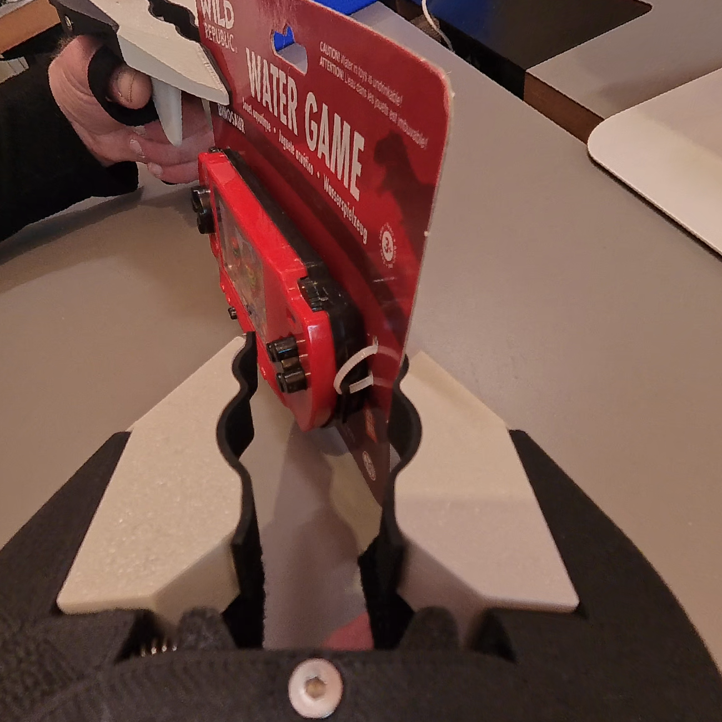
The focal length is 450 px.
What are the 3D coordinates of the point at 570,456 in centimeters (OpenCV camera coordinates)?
(7.7, 3.6, 17.5)

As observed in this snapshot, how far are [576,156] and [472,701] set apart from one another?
0.292m

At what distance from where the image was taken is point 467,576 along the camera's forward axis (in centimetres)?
6.6

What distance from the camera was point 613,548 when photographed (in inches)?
2.84

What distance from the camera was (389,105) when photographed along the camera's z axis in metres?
0.098

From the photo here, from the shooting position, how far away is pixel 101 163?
35.0cm

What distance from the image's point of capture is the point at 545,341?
0.676ft

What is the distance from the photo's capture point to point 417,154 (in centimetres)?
9.3

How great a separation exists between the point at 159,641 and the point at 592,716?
55 mm

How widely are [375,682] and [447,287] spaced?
20.7cm

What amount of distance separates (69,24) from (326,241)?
23.6cm

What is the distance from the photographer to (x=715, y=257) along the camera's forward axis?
21.2cm

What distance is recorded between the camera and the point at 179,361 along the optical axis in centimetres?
25.5

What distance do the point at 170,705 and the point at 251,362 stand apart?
85 mm

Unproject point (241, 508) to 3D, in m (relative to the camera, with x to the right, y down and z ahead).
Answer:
(-0.020, 0.025, 0.073)

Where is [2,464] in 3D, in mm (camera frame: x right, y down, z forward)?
(-211, 60, 241)

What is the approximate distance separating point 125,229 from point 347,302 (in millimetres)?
312

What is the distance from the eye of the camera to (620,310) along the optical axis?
8.14 inches
